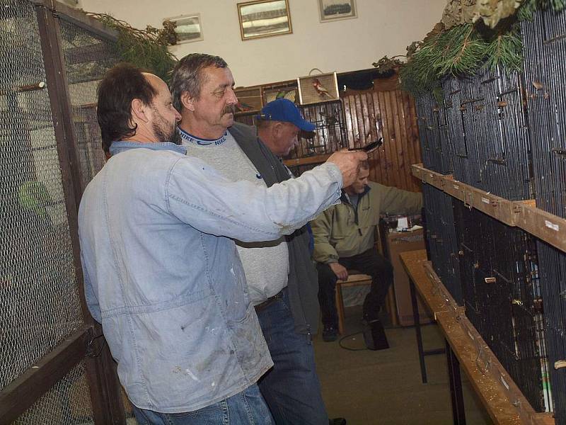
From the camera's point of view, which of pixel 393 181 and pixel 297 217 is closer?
pixel 297 217

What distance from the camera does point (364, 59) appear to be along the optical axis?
687cm

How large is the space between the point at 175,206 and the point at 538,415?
3.89 feet

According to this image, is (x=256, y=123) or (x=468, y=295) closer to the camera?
(x=468, y=295)

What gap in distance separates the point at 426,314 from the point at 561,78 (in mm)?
4697

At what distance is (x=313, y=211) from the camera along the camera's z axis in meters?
1.65

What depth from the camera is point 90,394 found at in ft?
7.14

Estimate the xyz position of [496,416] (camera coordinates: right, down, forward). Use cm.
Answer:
(66, 64, 192)

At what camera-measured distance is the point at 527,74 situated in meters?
1.47

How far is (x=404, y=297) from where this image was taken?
5852mm

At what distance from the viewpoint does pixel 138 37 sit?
2.97 m

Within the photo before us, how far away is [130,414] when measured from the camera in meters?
2.58

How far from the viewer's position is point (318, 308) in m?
2.66

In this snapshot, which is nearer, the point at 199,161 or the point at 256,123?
the point at 199,161

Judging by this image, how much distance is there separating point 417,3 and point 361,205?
2.49m

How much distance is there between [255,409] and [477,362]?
1044 millimetres

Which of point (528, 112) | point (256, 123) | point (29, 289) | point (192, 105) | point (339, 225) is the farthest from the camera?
point (339, 225)

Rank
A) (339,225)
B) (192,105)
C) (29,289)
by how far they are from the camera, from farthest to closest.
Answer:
(339,225) → (192,105) → (29,289)

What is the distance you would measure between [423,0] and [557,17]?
5901 mm

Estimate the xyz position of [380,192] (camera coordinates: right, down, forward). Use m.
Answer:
(0.95, -0.19, 5.97)

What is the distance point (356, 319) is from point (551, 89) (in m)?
5.27

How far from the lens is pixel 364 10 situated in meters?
6.81

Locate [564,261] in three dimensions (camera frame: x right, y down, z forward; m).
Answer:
(0.66, 0.12, 1.46)
